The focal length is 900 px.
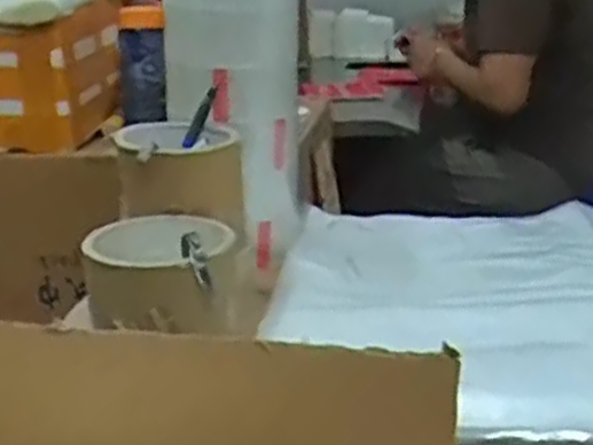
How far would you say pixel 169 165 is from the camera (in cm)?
66.9

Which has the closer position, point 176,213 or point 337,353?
point 337,353

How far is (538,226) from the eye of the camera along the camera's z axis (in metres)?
0.829

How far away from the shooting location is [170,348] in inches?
18.03

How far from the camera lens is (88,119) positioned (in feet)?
4.269

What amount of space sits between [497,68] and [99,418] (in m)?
1.274

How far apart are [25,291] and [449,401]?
93.9 centimetres

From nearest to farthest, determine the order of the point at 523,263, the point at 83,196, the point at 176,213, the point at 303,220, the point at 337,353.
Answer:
1. the point at 337,353
2. the point at 176,213
3. the point at 523,263
4. the point at 303,220
5. the point at 83,196

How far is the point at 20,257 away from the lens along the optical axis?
1252mm

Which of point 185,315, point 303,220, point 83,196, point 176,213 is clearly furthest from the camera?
point 83,196

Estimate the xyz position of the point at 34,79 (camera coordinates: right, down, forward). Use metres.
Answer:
(-0.338, -0.185, 1.195)

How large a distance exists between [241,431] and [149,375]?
0.183 ft

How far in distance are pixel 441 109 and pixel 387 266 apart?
108.0 centimetres

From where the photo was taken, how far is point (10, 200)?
1.217 meters

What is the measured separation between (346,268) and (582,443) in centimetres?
27.6

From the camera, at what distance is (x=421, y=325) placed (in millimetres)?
664

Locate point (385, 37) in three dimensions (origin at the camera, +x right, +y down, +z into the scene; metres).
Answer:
(0.220, -0.454, 2.203)

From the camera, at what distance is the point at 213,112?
745 mm

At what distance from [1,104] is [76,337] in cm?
82.4

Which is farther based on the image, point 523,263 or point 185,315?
point 523,263

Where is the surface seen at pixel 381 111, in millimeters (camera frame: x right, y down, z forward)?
(173, -225, 1823)

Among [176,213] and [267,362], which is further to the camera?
[176,213]

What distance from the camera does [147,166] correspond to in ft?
2.161
